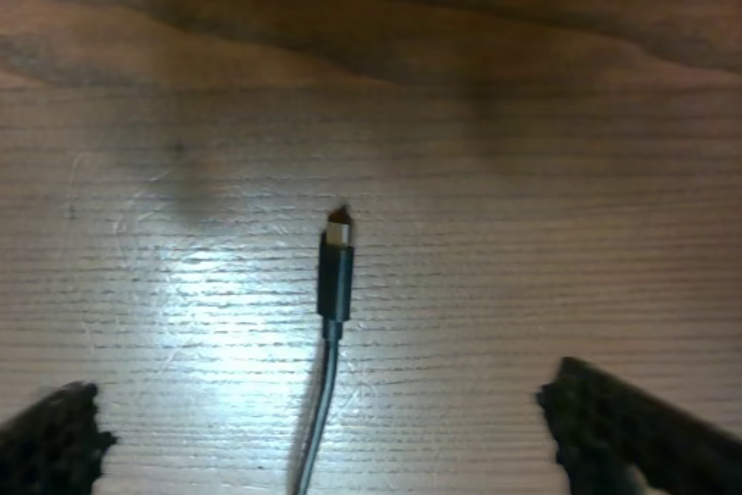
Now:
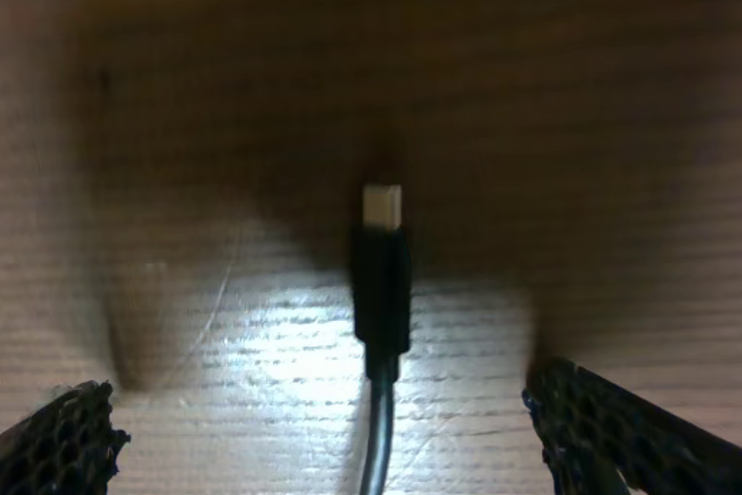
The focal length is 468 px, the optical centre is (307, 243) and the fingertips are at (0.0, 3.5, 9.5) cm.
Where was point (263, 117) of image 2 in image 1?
[275, 179]
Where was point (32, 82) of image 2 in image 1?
[130, 144]
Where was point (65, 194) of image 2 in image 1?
[141, 213]
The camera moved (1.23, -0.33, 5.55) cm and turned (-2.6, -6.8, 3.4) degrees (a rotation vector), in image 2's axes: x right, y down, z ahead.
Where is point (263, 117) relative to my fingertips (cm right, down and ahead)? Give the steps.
Same point in image 1: (275, 179)
Lens distortion: small
Corrected for the turn = (275, 179) rotated by (2.6, 6.8, -3.4) degrees = (326, 158)
Shift in x = 326 − 263 = 63 px
Pixels from centre = 326 − 307 = 19 px
Depth = (focal length × move right − pixels from centre × move ahead) ÷ shift = (468 × 1.23 − 19 × 5.55) ÷ 63 = (575.64 − 105.45) ÷ 63 = 470.19 ÷ 63 = 7.5 cm
Right of the camera = (x − centre x) × depth ÷ focal length = (263 − 307) × 7.5 ÷ 468 = -0.7 cm
Down from the camera = (y − centre y) × depth ÷ focal length = (117 − 243) × 7.5 ÷ 468 = -2.0 cm
From the fingertips = (right, down, depth) − fingertips = (-0.7, -2.0, 7.5) − (0.0, 3.5, 9.5) = (-0.7, -5.5, -2.0) cm
Between the fingers? no
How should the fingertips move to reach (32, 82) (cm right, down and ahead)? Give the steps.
Same point in image 1: (130, 144)
Lens distortion: small
Corrected for the turn = (130, 144) rotated by (2.6, 6.8, -3.4) degrees = (184, 135)
Shift in x = 184 − 32 = 152 px
Pixels from centre = 184 − 307 = -123 px
Depth = (focal length × move right − pixels from centre × move ahead) ÷ shift = (468 × 1.23 − (-123) × 5.55) ÷ 152 = (575.64 − (-682.65)) ÷ 152 = 1258.29 ÷ 152 = 8.3 cm
Right of the camera = (x − centre x) × depth ÷ focal length = (32 − 307) × 8.3 ÷ 468 = -4.9 cm
Down from the camera = (y − centre y) × depth ÷ focal length = (82 − 243) × 8.3 ÷ 468 = -2.9 cm
From the fingertips = (right, down, depth) − fingertips = (-4.9, -2.9, 8.3) − (0.0, 3.5, 9.5) = (-4.9, -6.4, -1.2) cm
Between the fingers? no
